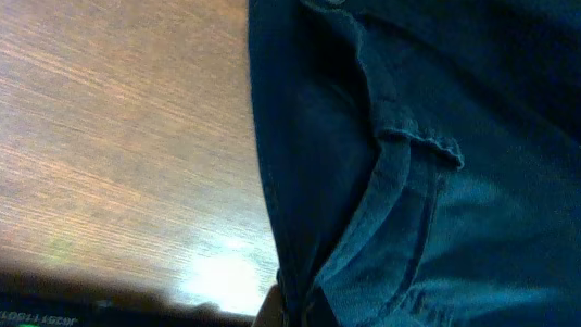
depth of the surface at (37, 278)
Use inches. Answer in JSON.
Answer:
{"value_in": 9.0}
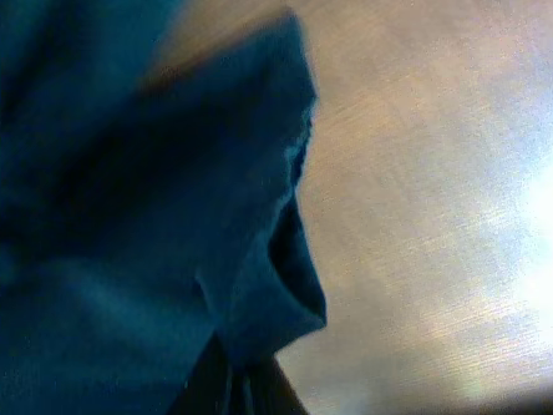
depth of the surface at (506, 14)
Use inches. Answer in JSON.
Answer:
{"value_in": 10.0}
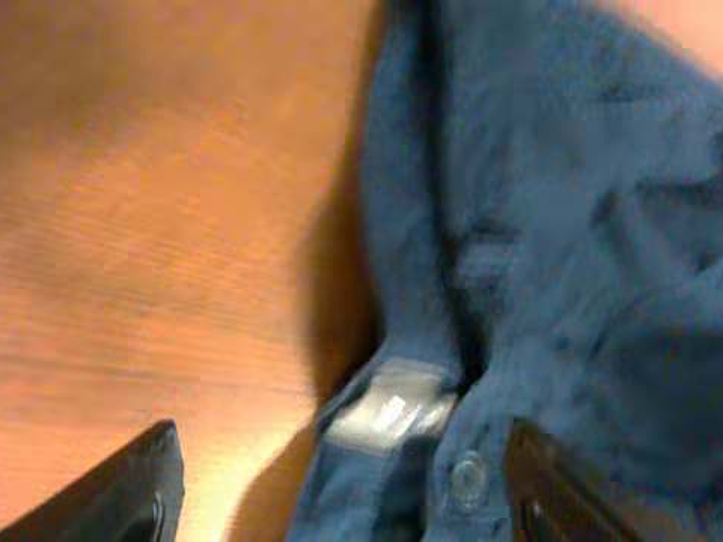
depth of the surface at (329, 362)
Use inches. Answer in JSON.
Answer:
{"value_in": 7.1}
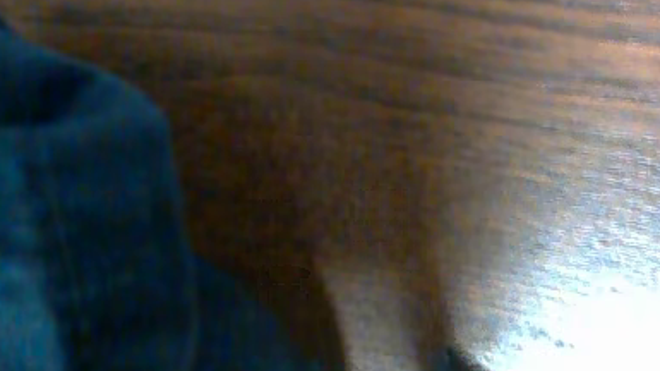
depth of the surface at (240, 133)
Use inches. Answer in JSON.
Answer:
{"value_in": 3.7}
